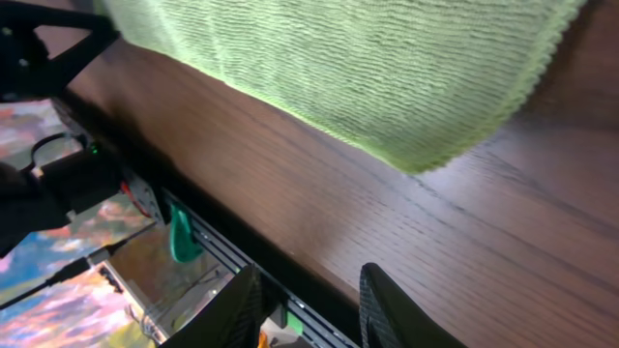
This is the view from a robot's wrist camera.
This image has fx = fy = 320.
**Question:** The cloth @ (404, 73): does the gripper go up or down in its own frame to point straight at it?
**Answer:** Up.

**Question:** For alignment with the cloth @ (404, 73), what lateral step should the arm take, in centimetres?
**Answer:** Right: 3.6 centimetres.

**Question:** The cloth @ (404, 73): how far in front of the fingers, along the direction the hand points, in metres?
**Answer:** 0.050 metres.

